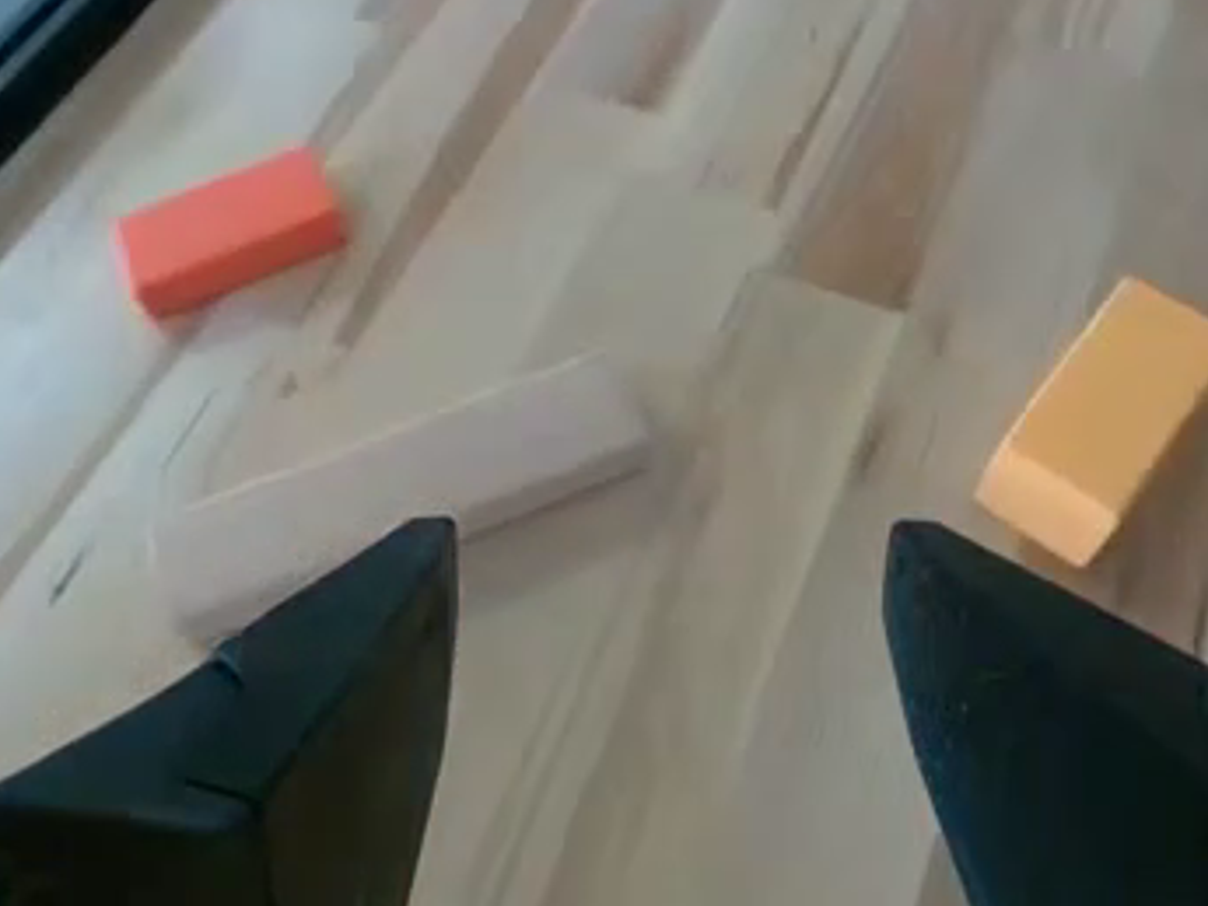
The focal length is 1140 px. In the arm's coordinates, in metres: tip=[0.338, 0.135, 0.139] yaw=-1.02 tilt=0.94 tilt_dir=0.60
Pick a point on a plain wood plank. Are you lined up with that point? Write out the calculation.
Plain wood plank: pixel (404, 484)
Where the gripper would land if lowered straight down: (692, 879)
Error right in the image ≈ -0.065 m
Error up in the image ≈ 0.087 m
Image right, in the arm's axes = (cos(yaw), sin(yaw)) = (cos(-1.02), sin(-1.02)) = (0.523, -0.852)
Image up, in the arm's axes = (-sin(yaw), cos(yaw)) = (0.852, 0.523)
Move = error right * image right + error up * image up = -0.065 * (0.523, -0.852) + 0.087 * (0.852, 0.523) = (0.040, 0.101) m
Goal = tip + move = (0.338, 0.135) + (0.040, 0.101) = (0.378, 0.236) m
Distance to move = sqrt(0.040^2 + 0.101^2) = 0.109 m
Lined up (within 0.02 m)? 0.109 >= 0.02, so no
